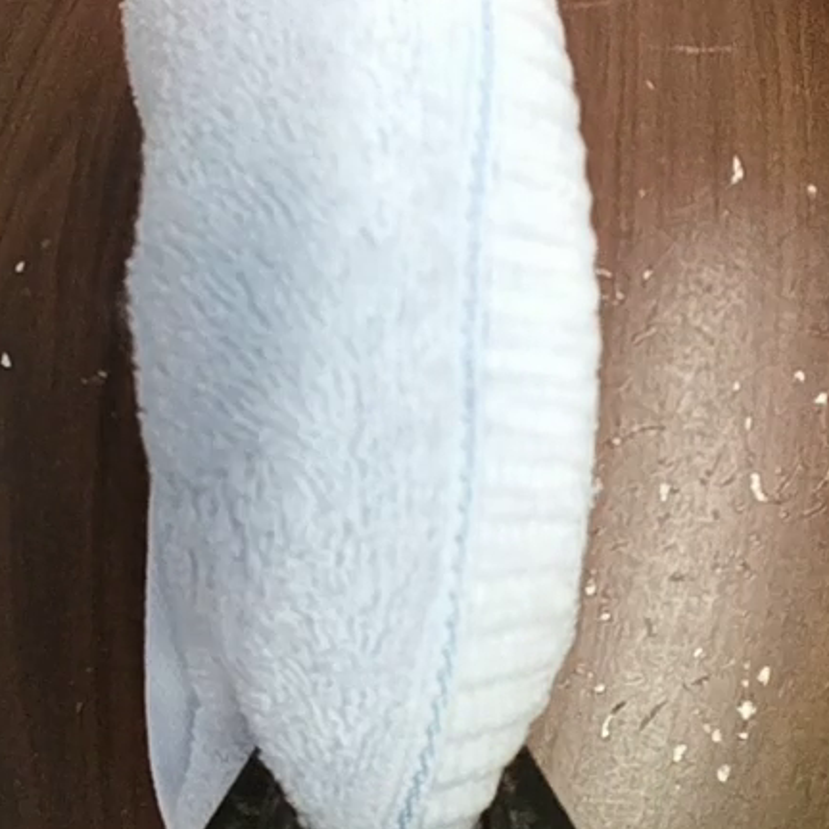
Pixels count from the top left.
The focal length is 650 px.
Reaching the towel seen at (363,284) means the fingers travel 0.3 centimetres left, 7.2 centimetres up and 0.0 centimetres back.
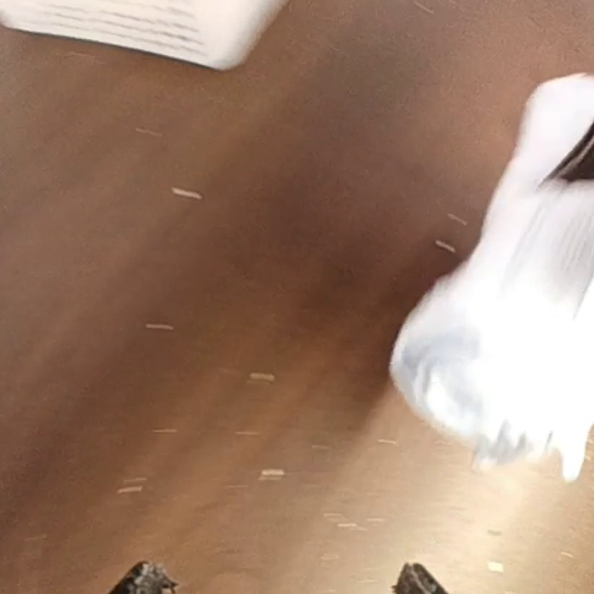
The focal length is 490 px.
Reaching the basket seen at (207,20) means the fingers travel 4.0 centimetres left, 15.4 centimetres up and 22.2 centimetres forward.
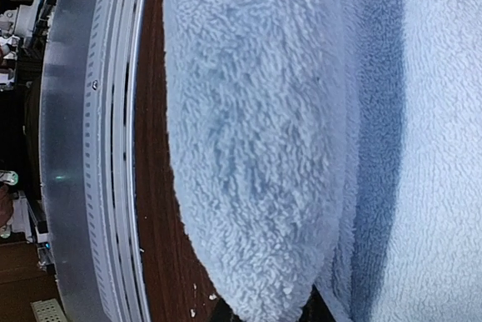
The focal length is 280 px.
Reaching the blue towel seen at (364,175) means the fingers travel 2.9 centimetres right, 4.2 centimetres up and 1.2 centimetres forward.
